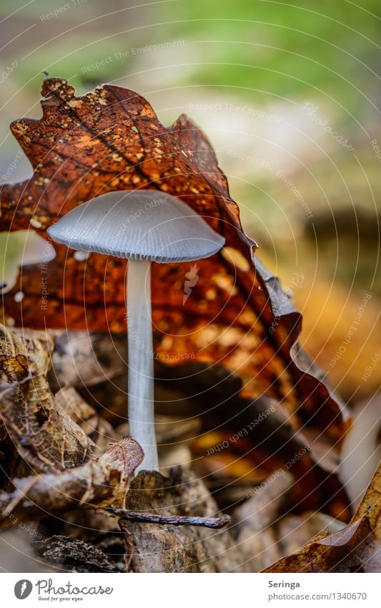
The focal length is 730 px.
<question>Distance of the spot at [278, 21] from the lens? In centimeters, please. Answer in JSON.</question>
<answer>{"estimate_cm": 18.7}</answer>
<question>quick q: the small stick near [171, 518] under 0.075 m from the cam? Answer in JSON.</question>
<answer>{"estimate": false}</answer>
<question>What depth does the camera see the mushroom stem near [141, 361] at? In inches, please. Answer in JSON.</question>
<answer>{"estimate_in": 7.1}</answer>
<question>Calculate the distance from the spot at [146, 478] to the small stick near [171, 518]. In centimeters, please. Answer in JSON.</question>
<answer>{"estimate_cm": 1.9}</answer>
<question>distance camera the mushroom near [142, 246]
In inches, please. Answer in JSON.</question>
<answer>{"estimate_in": 6.3}</answer>
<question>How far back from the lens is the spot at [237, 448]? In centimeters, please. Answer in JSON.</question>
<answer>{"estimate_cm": 20.7}</answer>
